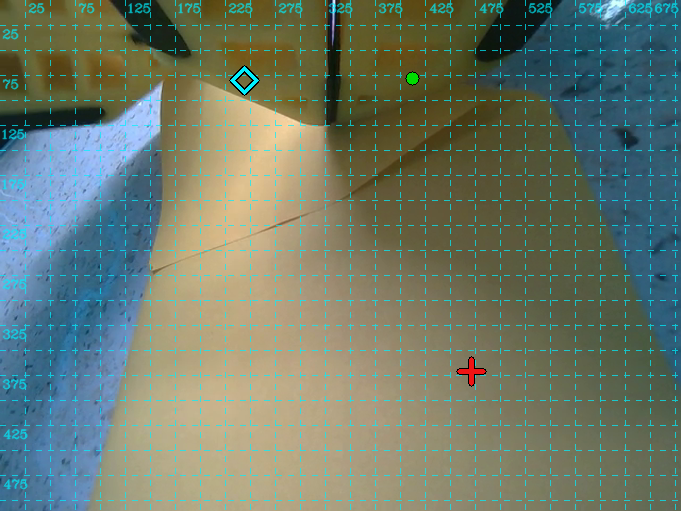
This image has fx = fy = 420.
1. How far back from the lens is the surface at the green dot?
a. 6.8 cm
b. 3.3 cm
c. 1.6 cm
a
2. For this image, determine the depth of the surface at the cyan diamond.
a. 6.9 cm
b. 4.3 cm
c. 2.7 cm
a
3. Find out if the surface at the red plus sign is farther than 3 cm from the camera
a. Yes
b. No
a
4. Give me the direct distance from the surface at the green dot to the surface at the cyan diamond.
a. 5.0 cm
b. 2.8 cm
b
